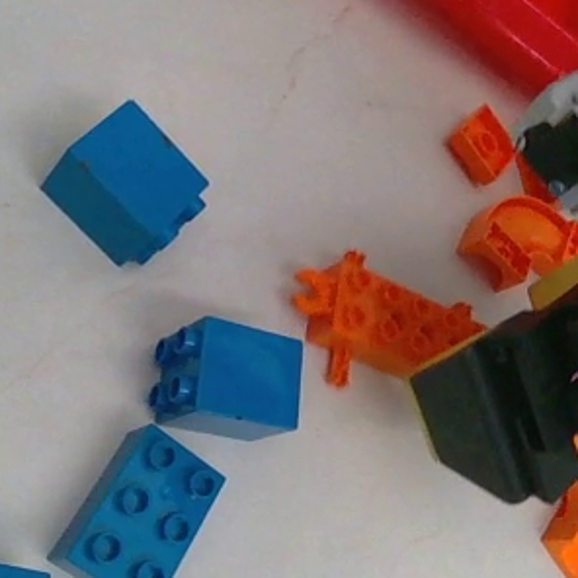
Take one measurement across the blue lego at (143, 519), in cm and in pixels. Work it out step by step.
True size ~ 3.5 cm
Edges: (93, 487), (188, 549)
Size in the image = sqrt((188 - 93)**2 + (549 - 487)**2) = 113 px
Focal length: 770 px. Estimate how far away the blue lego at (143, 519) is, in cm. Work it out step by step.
Distance from the camera = focal length * true size / size in the image = 770 * 3.5 / 113 = 23.8 cm
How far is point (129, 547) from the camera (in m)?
0.23
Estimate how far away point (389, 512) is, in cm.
30.9
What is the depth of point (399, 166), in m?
0.36
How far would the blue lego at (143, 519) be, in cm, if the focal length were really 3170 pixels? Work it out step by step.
Distance from the camera = focal length * true size / size in the image = 3170 * 3.5 / 113 = 98.2 cm
